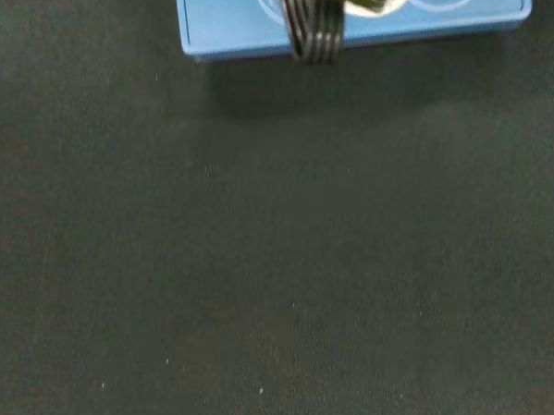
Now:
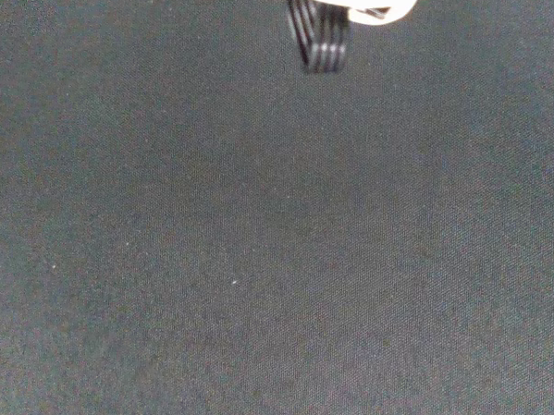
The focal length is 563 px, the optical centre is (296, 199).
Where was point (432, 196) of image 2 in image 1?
[423, 302]
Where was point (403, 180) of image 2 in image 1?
[397, 290]
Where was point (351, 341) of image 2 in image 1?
out of view
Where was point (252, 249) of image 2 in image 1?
[272, 357]
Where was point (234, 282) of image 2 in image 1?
[257, 388]
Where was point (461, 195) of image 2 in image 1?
[448, 300]
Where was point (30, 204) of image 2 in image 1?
[81, 329]
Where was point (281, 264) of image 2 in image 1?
[298, 370]
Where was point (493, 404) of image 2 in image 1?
out of view
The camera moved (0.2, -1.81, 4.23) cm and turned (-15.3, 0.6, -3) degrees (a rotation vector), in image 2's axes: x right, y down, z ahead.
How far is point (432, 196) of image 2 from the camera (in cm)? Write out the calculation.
Match in image 1: (423, 302)
Lens distortion: small
With the camera's turn undone = (423, 302) rotated by (15.3, -0.6, 3) degrees = (413, 157)
Parallax in y = 157 − 196 = -39 px
Pixels from centre = 157 − 199 = -42 px
Depth = (focal length × move down − pixels from centre × move ahead) / parallax = (563 × (-1.81) − (-42) × 4.23) / (-39) = (-1019.03 − (-177.66)) / (-39) = -841.37 / (-39) = 21.6 cm
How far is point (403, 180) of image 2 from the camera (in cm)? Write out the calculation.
Match in image 1: (397, 290)
Lens distortion: small
With the camera's turn undone = (397, 290) rotated by (15.3, -0.6, 3) degrees = (389, 144)
Parallax in y = 144 − 180 = -36 px
Pixels from centre = 144 − 199 = -55 px
Depth = (focal length × move down − pixels from centre × move ahead) / parallax = (563 × (-1.81) − (-55) × 4.23) / (-36) = (-1019.03 − (-232.65)) / (-36) = -786.38 / (-36) = 21.8 cm
